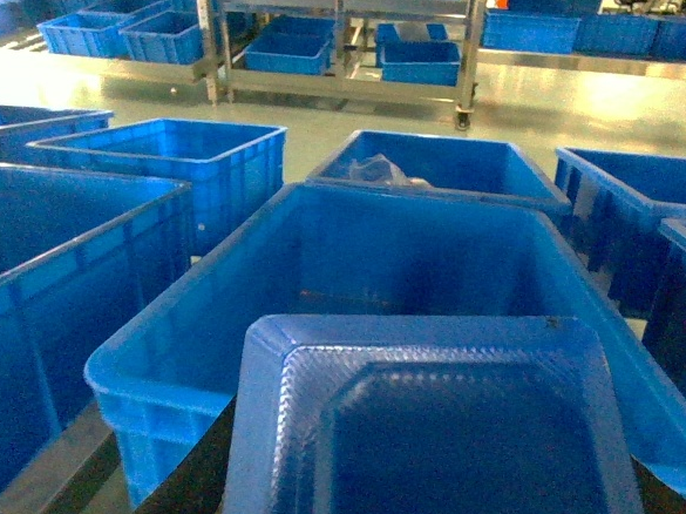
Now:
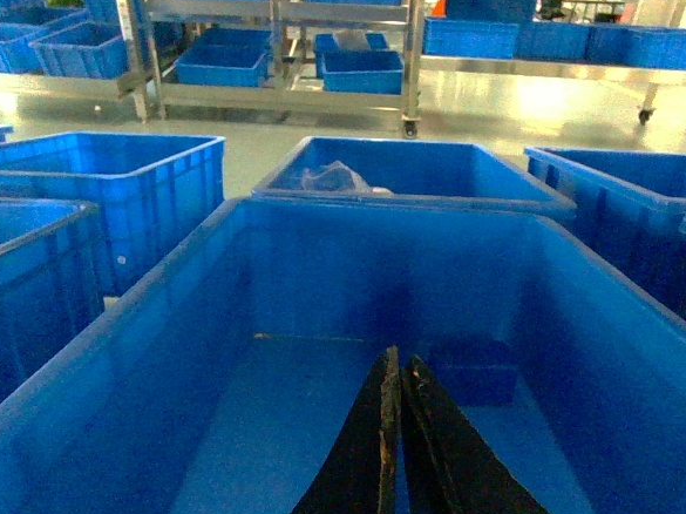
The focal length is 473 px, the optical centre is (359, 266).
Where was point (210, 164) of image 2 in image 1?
[273, 151]
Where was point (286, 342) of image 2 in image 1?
[325, 299]
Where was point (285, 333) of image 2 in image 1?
[325, 293]
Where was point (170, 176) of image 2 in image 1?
[241, 161]
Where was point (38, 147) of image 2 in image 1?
[135, 131]
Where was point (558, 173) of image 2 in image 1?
[580, 174]
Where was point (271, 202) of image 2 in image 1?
[321, 188]
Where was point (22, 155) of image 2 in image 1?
[124, 138]
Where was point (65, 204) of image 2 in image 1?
[168, 182]
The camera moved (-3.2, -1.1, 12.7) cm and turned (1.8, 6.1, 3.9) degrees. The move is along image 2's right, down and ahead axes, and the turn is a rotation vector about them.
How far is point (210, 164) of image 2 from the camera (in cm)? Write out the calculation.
In image 1: (273, 151)
Lens distortion: small
Corrected for the turn = (273, 151) rotated by (-1.8, -6.1, -3.9) degrees = (213, 172)
Parallax in y = 172 − 164 = 8 px, too small to triangulate
Estimated depth ≈ 86.5 cm
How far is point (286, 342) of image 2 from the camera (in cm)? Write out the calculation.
In image 1: (325, 299)
Lens distortion: small
Corrected for the turn = (325, 299) rotated by (-1.8, -6.1, -3.9) degrees = (277, 319)
Parallax in y = 319 − 342 = -23 px
Pixels from centre = 319 − 266 = 53 px
Depth = (focal length × move down − pixels from centre × move ahead) ÷ parallax = (473 × (-1.1) − 53 × 12.7) ÷ (-23) = (-520.3 − 673.1) ÷ (-23) = -1193.4 ÷ (-23) = 51.9 cm
